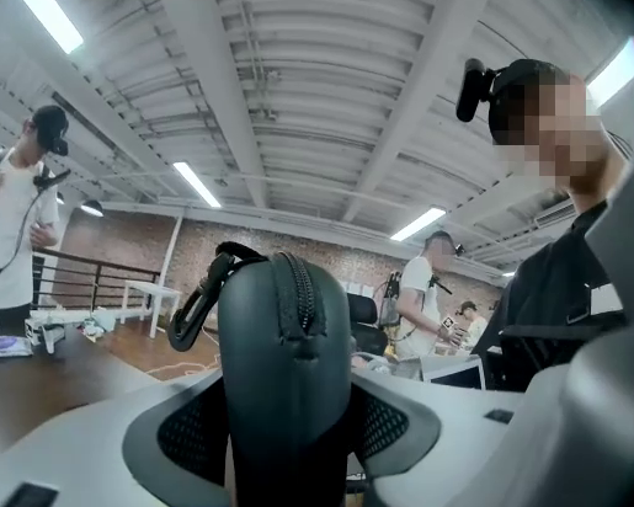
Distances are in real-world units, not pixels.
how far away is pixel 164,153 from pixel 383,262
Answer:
4.71 meters.
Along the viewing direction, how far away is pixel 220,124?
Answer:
1.50 meters.
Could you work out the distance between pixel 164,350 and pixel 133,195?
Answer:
4.02 meters.
